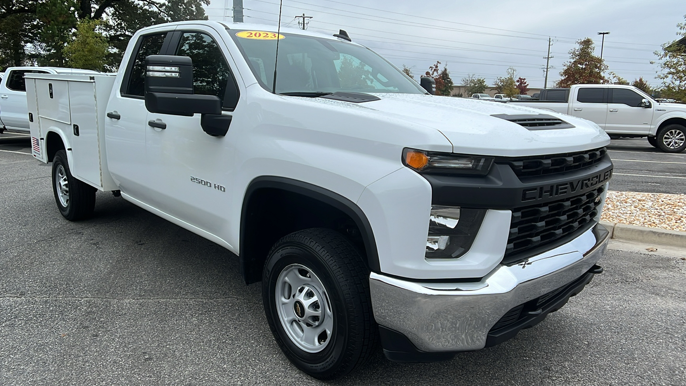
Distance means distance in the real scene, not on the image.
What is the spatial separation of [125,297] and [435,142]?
2768 millimetres

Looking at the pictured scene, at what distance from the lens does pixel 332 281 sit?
2413 millimetres

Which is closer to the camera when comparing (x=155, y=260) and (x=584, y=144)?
(x=584, y=144)

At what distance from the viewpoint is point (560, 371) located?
2.90 metres

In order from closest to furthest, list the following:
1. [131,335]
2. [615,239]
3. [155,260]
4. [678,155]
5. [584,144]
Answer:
[584,144]
[131,335]
[155,260]
[615,239]
[678,155]

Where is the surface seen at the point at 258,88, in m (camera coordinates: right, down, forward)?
(-0.51, -0.62, 2.95)

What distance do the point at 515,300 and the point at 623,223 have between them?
13.6 feet

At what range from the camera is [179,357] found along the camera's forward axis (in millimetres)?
2905

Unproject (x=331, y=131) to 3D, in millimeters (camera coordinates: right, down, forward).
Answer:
(-57, -301, 2431)

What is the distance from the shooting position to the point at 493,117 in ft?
8.02

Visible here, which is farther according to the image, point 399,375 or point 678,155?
point 678,155

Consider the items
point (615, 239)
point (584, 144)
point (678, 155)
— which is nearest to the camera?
point (584, 144)

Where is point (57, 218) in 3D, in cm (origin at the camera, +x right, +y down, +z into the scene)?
(-335, 30, 574)

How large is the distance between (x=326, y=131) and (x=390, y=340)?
1042 mm

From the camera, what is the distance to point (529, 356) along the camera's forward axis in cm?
306

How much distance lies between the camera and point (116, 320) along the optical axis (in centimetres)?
333

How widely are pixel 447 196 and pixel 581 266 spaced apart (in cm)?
98

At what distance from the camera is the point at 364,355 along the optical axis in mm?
2479

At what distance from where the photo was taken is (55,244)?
481cm

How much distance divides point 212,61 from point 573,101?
15.0 meters

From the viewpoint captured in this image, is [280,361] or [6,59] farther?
[6,59]

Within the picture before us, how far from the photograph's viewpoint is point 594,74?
110 ft

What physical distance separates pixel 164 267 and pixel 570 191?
332 cm
